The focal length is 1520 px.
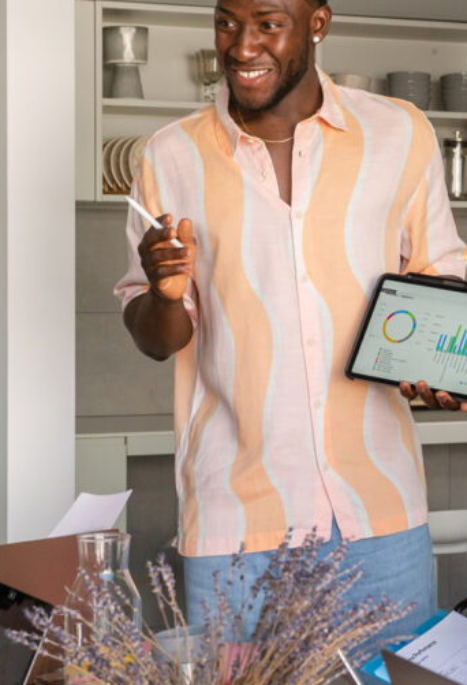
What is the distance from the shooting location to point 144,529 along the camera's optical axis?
5355 mm

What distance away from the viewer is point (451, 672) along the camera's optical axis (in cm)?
169

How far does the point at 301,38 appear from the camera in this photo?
243 centimetres

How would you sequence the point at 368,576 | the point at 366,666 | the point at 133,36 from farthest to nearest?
1. the point at 133,36
2. the point at 368,576
3. the point at 366,666

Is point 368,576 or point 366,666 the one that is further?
point 368,576

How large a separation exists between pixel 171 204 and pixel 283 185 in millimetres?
193

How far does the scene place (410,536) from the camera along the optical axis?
2.44m

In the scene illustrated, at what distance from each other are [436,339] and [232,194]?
40 centimetres

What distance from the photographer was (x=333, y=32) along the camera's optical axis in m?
5.39

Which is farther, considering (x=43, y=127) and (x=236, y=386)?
(x=43, y=127)

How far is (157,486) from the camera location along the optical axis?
539 centimetres

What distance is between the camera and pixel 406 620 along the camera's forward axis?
2.33 meters

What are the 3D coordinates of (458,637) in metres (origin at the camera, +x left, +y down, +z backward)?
(-0.26, 0.34, -1.76)

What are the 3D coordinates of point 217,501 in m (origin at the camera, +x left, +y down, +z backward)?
(0.02, 0.25, -2.40)

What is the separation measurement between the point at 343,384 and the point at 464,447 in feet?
11.6

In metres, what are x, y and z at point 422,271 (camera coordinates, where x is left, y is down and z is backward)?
(-0.32, -0.12, -2.55)

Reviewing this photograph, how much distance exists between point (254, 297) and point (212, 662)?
107cm

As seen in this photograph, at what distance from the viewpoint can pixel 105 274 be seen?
17.7 feet

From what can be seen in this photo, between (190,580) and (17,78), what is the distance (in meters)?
1.69

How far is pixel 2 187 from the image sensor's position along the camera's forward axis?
372 cm

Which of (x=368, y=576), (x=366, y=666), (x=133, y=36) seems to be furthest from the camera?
(x=133, y=36)

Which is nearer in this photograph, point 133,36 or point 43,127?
point 43,127

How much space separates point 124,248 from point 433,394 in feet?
9.91
